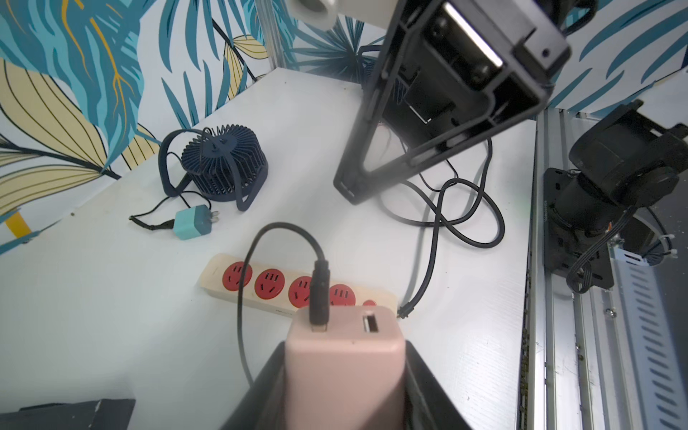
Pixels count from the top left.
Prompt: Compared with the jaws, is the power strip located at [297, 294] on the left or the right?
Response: Left.

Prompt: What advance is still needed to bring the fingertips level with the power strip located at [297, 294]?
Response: Roughly 15.4 centimeters.

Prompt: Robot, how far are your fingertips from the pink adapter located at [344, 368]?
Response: Roughly 2.3 centimeters.

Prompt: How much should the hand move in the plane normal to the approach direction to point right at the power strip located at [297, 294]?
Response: 5.5 centimeters left, 12.2 centimeters down.

